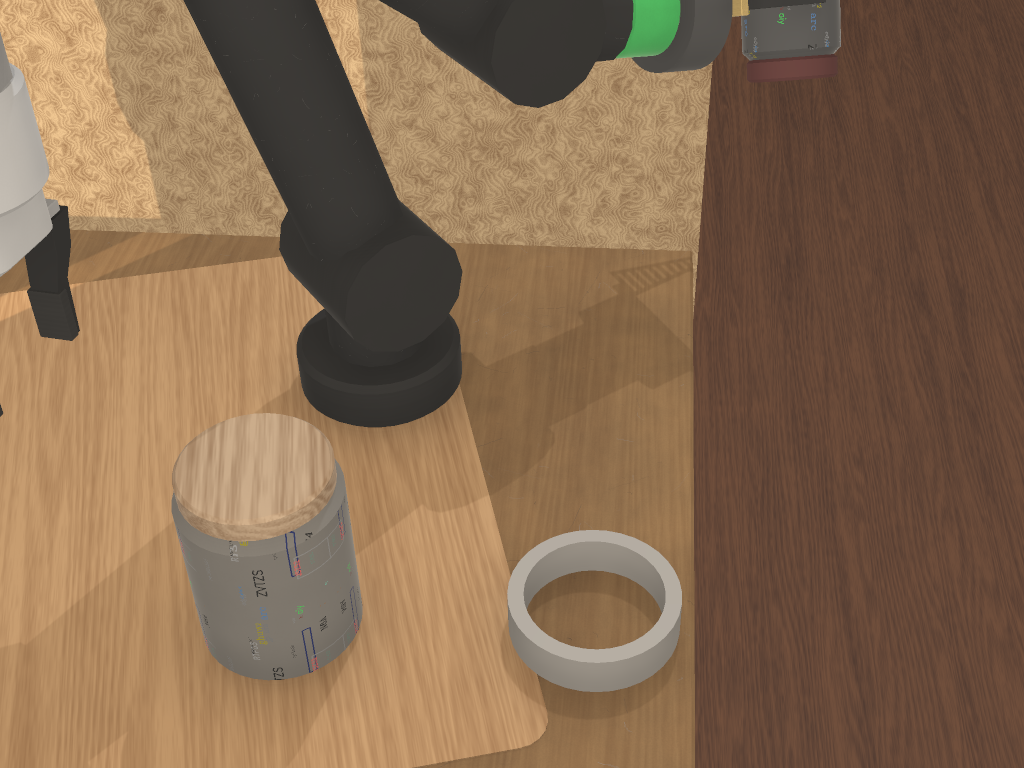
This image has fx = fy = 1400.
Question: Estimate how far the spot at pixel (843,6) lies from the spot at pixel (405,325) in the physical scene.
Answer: 2.261 metres

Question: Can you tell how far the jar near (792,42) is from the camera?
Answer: 0.927 metres

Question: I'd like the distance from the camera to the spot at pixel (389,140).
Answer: 1.142 metres

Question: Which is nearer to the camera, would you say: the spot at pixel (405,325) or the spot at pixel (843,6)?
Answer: the spot at pixel (405,325)

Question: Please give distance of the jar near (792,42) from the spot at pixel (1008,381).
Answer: 1.165 metres

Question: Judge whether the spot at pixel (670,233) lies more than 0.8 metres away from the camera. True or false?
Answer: true

